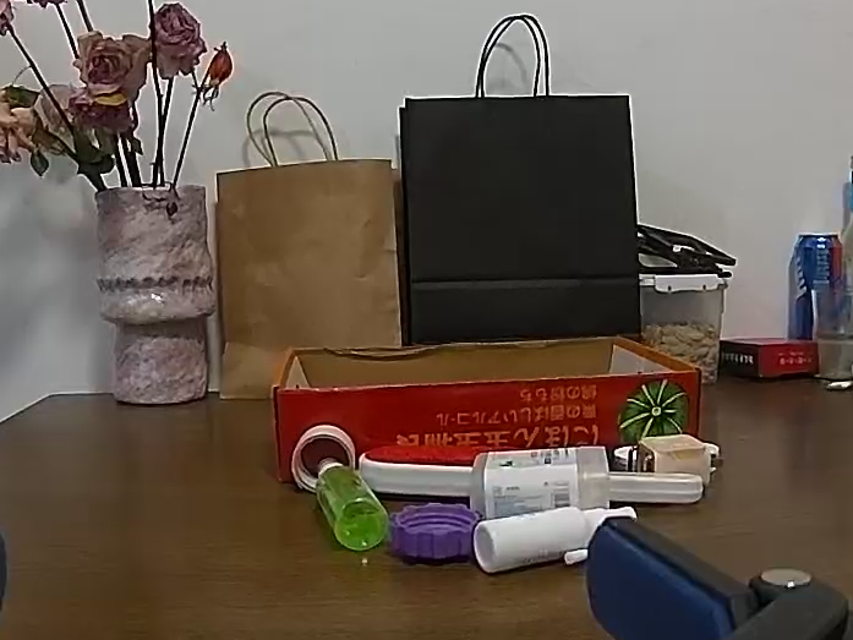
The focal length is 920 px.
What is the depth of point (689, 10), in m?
1.036
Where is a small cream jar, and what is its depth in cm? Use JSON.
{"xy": [670, 458], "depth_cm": 57.5}
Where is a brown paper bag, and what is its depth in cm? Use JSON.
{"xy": [311, 266], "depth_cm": 102.8}
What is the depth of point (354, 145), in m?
1.082
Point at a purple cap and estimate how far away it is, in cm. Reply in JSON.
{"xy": [431, 537], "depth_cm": 48.8}
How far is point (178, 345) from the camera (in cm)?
101.1
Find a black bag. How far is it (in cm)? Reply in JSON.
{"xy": [518, 218], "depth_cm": 96.3}
